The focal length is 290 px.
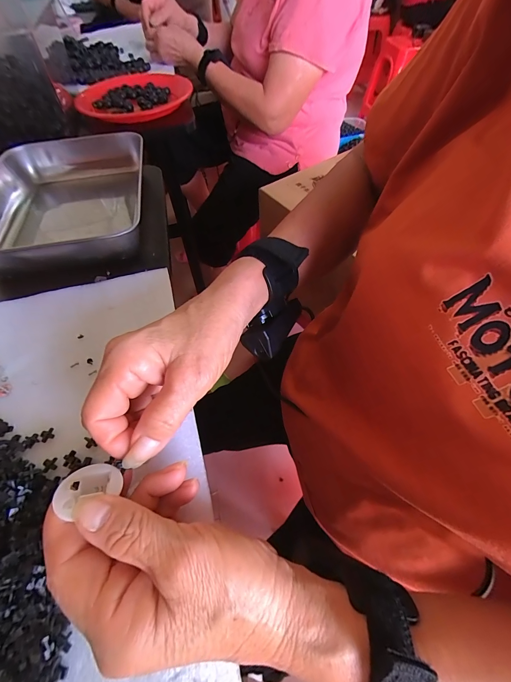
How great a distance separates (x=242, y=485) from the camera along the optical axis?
880 mm

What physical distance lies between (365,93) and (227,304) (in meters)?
2.788

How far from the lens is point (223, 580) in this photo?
0.130m

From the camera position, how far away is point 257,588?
5.28 inches

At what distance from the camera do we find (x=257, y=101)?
705 mm

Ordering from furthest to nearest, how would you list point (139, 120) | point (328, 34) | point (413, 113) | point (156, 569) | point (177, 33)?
point (177, 33)
point (328, 34)
point (139, 120)
point (413, 113)
point (156, 569)

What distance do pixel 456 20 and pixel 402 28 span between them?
2582 mm

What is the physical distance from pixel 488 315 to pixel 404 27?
2.766m

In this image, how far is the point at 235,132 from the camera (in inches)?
34.54

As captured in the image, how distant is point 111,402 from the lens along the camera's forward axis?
0.167 meters

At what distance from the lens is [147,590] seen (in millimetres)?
130

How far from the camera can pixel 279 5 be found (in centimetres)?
63.4

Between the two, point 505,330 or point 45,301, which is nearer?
point 505,330

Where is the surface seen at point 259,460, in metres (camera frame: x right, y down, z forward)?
(0.011, 0.367, 0.902)

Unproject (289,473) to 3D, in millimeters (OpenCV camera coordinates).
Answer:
(104, 411, 909)

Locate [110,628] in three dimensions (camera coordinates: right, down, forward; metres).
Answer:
(-0.059, 0.117, 0.120)

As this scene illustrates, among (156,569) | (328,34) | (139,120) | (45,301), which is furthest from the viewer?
(328,34)

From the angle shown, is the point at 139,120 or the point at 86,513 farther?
the point at 139,120

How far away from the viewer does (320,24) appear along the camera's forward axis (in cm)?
61.2

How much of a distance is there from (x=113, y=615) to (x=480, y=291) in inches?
8.74

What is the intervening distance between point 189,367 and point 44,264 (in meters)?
0.262

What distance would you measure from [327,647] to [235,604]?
45 mm

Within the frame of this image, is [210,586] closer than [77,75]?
Yes
